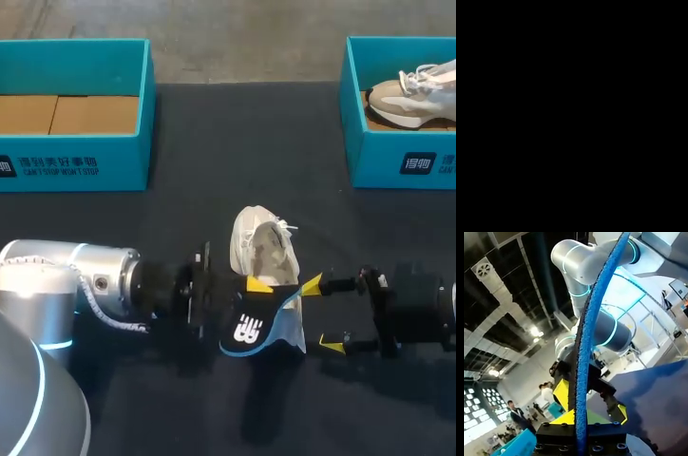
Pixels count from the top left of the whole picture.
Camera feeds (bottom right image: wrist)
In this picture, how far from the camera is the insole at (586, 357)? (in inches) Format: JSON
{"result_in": 2.9}
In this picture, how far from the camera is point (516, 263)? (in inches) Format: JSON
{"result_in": 142.6}
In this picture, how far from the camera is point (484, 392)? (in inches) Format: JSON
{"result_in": 243.2}
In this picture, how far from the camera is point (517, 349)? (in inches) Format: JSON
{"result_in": 268.1}
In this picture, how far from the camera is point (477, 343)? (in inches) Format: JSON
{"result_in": 178.8}
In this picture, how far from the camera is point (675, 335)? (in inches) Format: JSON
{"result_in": 103.9}
